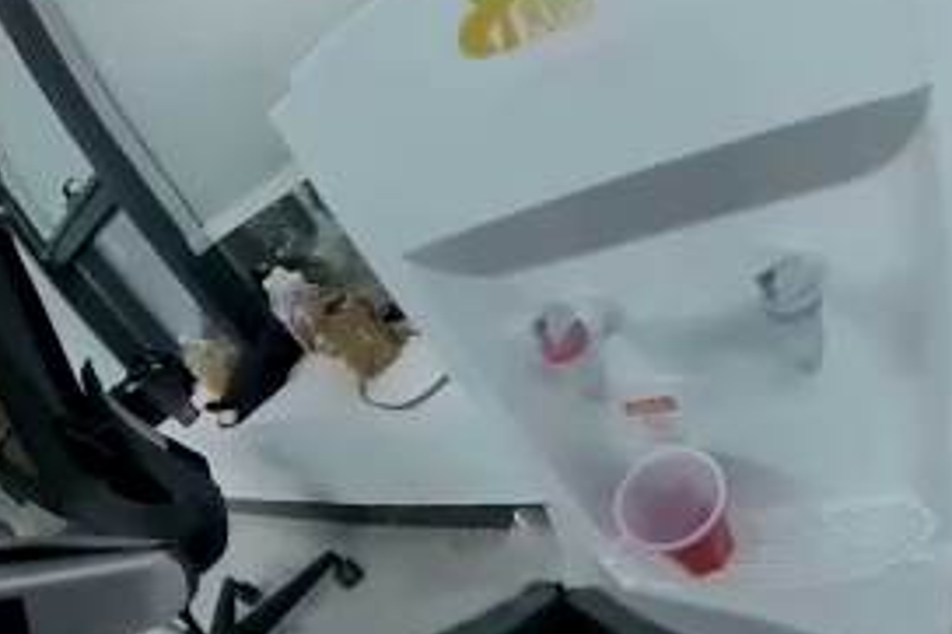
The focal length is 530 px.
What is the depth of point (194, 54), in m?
0.93
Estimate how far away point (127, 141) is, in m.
1.12
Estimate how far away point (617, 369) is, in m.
0.33
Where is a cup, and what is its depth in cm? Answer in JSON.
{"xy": [670, 509], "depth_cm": 34.7}
